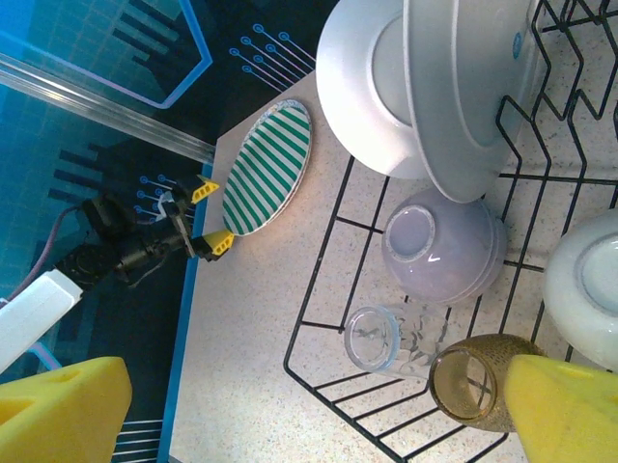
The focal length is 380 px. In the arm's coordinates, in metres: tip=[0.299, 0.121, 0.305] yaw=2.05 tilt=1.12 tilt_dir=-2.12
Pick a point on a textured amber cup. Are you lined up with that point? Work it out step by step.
Textured amber cup: pixel (468, 371)
Where the gripper would land if lowered straight down: (608, 392)
Offset right in the image ≈ -0.065 m
Offset up in the image ≈ 0.014 m
Image right, in the arm's axes = (cos(yaw), sin(yaw)) = (cos(2.05), sin(2.05)) = (-0.461, 0.887)
Image up, in the arm's axes = (-sin(yaw), cos(yaw)) = (-0.887, -0.461)
Move = offset right × image right + offset up × image up = -0.065 × (-0.461, 0.887) + 0.014 × (-0.887, -0.461) = (0.018, -0.064) m
Target = tip + move = (0.299, 0.121) + (0.018, -0.064) = (0.317, 0.057) m
Length of the move = √(0.018² + (-0.064)²) = 0.066 m
Lined up (within 0.02 m)? 0.066 ≥ 0.02, so no
